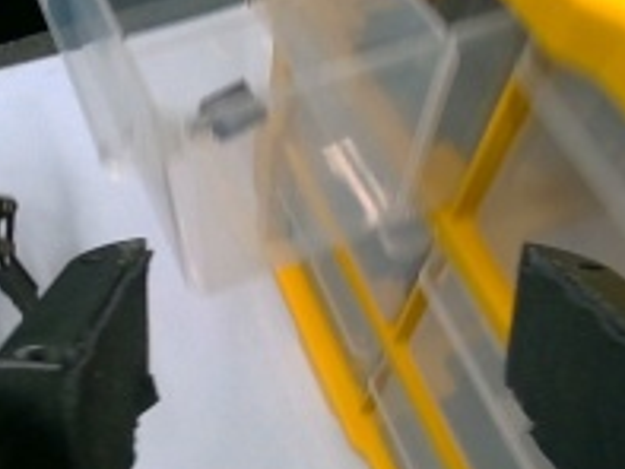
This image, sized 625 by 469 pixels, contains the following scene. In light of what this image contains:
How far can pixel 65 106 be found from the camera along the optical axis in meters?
0.514

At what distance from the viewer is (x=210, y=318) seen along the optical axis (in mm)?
434

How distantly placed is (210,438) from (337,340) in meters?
0.093

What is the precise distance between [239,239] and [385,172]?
0.144 ft

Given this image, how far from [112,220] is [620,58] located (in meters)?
0.384

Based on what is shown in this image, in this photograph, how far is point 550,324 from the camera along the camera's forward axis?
9.2cm

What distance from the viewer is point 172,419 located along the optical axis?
397 millimetres

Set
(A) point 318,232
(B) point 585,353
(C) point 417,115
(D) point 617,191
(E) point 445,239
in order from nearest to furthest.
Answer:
(B) point 585,353 < (D) point 617,191 < (C) point 417,115 < (A) point 318,232 < (E) point 445,239

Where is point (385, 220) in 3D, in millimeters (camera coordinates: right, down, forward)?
(22, -4, 212)

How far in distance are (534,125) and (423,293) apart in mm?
97

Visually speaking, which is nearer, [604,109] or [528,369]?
[528,369]

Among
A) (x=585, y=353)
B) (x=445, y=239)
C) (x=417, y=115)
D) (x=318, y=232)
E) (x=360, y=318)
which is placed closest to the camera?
(x=585, y=353)

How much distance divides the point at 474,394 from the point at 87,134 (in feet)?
1.178

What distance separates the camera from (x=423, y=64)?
0.518ft

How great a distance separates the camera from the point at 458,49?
156mm

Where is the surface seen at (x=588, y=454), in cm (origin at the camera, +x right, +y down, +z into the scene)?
(3.2, 2.6, 8.4)

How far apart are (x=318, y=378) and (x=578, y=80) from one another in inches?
11.22

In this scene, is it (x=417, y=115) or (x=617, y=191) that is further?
(x=417, y=115)

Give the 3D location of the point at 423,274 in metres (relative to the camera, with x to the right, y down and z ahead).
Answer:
(0.038, 0.014, 0.243)

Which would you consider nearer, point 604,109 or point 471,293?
point 604,109

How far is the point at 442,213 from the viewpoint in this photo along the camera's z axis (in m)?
0.222

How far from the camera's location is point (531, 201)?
19.3cm

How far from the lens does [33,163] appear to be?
0.483 meters
